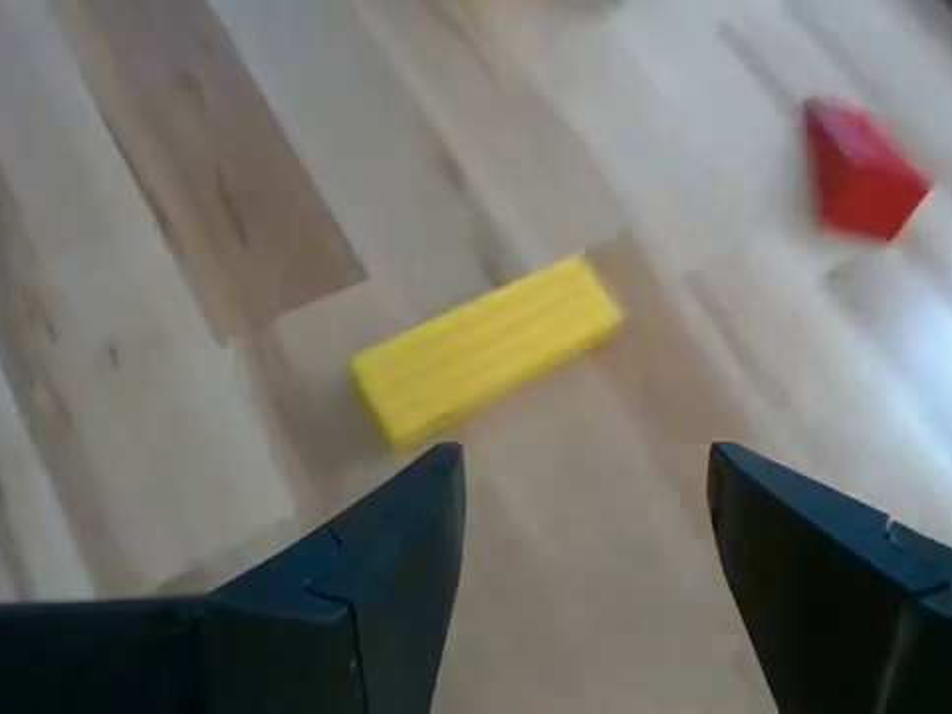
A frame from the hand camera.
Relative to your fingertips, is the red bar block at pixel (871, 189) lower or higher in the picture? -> The red bar block at pixel (871, 189) is higher in the picture.
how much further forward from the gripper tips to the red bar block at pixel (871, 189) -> It's 13.4 centimetres.
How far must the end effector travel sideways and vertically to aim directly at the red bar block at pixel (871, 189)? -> Move 10.6 centimetres to the right and 3.2 centimetres up to align with the red bar block at pixel (871, 189).
